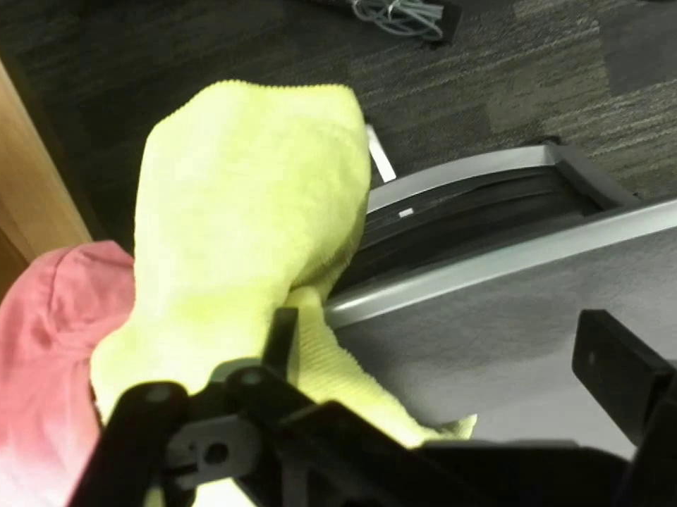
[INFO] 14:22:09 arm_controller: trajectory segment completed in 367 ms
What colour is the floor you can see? The floor is dark grey.
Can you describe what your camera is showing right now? A bright yellow cloth is draped near my black gripper, with a pinkish-red fabric item beside it on the left. To the right is a grey surface with a lighter metallic-looking edge. Behind them is a dark patterned floor with a bundle of pale cable at the top.
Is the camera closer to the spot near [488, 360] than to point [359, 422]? no
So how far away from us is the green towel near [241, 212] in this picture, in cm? 17.2
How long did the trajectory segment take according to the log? The trajectory segment took 367 ms.
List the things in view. Yellow cloth, pinkish-red fabric, grey surface with a pale edge, coiled cable, wooden edge, dark floor, black gripper
